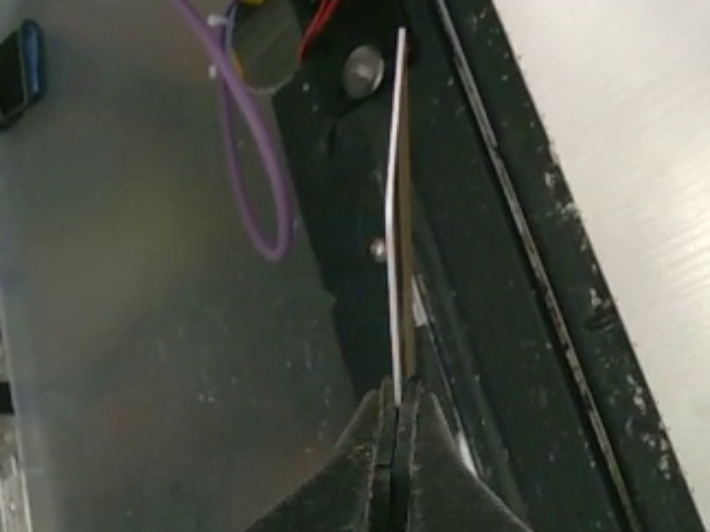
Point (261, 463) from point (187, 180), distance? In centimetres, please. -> About 20.3 centimetres
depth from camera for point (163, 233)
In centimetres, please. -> About 61.5 centimetres
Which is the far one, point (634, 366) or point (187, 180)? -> Point (187, 180)
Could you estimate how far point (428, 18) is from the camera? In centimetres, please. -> About 45.6 centimetres
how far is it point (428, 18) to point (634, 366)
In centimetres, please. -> About 21.6 centimetres
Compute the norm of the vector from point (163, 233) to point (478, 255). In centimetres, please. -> About 27.6 centimetres
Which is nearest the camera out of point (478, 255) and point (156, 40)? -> Point (478, 255)
